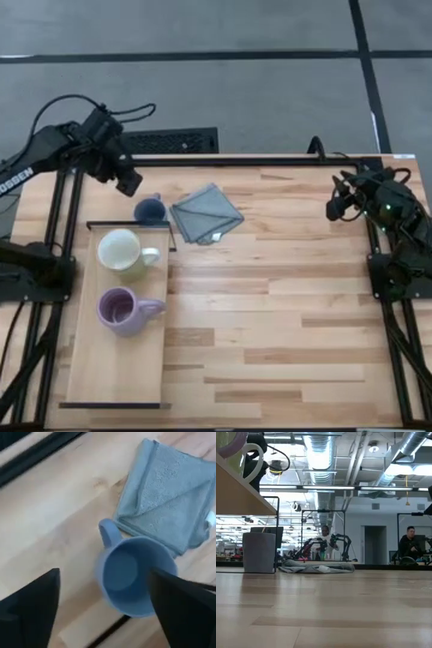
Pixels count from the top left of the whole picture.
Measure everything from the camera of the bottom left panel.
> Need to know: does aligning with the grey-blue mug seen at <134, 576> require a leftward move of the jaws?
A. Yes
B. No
B
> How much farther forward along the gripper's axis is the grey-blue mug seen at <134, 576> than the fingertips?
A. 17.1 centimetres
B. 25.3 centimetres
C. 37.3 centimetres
A
